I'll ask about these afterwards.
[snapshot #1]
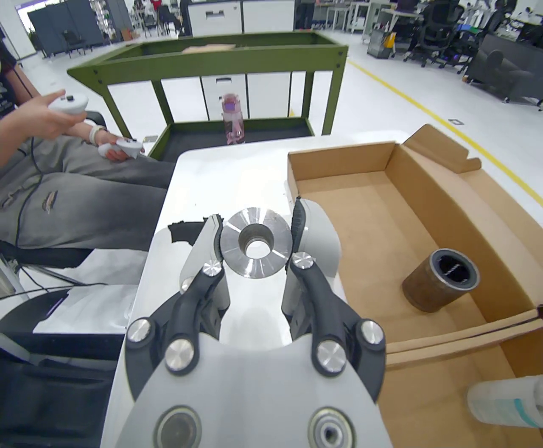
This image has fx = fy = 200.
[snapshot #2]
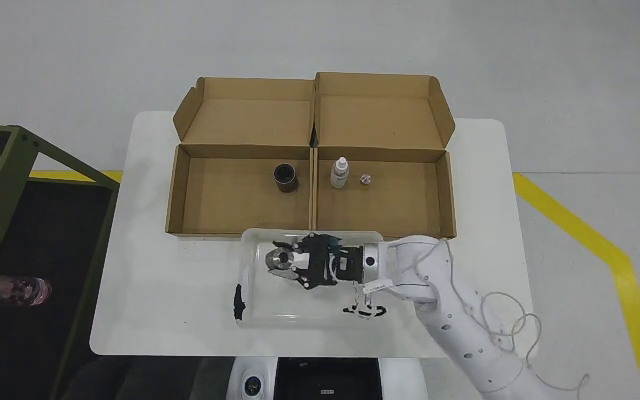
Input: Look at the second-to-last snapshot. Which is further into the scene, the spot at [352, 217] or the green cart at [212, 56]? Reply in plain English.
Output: Probably the green cart at [212, 56].
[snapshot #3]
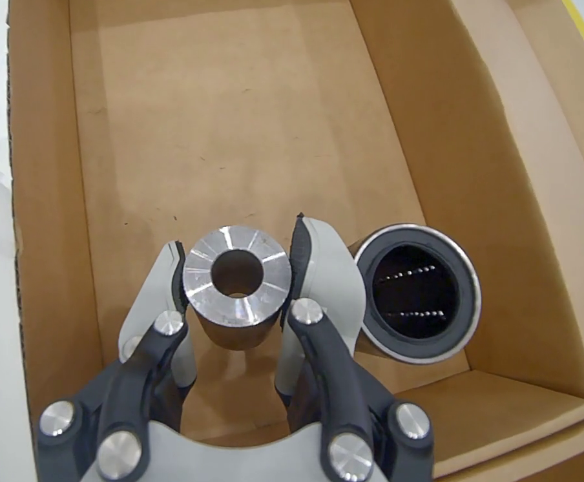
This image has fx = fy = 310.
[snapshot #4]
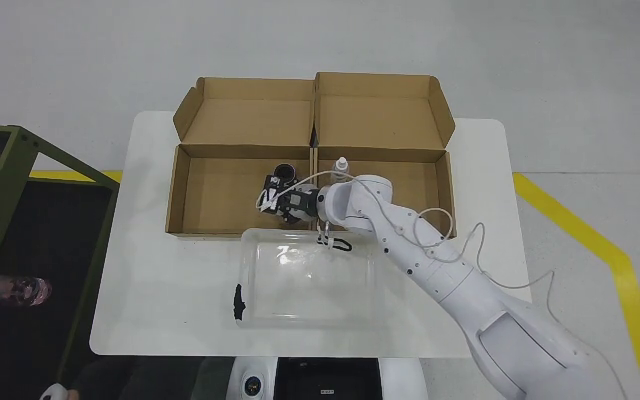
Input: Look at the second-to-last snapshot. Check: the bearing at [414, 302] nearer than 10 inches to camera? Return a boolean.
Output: True
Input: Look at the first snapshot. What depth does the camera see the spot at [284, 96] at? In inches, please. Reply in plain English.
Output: 71.0 inches.
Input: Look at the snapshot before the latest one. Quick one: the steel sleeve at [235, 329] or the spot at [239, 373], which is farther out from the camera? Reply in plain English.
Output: The spot at [239, 373] sits farther back.
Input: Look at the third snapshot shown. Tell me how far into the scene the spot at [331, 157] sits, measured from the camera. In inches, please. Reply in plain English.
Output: About 7.9 inches.
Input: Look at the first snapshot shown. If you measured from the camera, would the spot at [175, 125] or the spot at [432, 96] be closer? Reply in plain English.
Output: The spot at [175, 125] is nearer.
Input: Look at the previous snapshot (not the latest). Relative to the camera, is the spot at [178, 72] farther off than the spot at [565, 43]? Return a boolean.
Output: False
